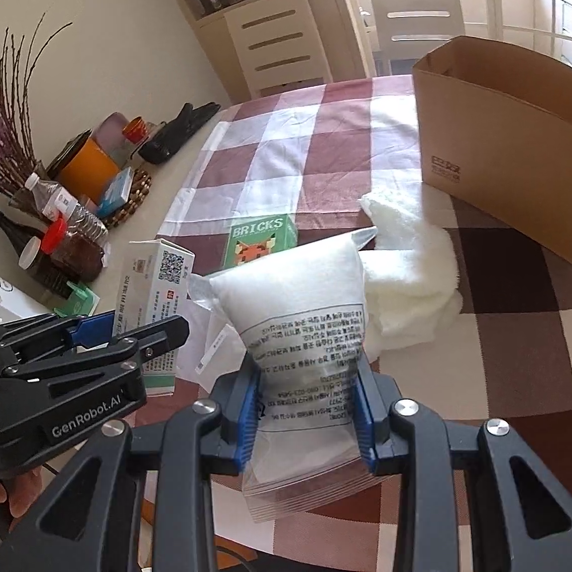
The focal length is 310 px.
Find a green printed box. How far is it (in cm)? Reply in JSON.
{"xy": [258, 237], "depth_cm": 35.2}
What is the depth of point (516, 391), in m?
0.212
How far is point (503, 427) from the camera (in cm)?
6.3
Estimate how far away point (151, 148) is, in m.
0.605
